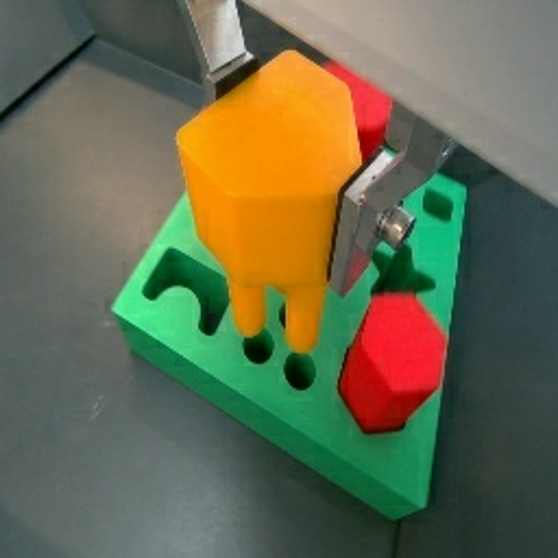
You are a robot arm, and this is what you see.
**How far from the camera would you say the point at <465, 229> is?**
13.5 in

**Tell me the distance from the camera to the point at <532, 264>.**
10.7 in

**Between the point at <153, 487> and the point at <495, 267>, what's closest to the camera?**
the point at <153, 487>

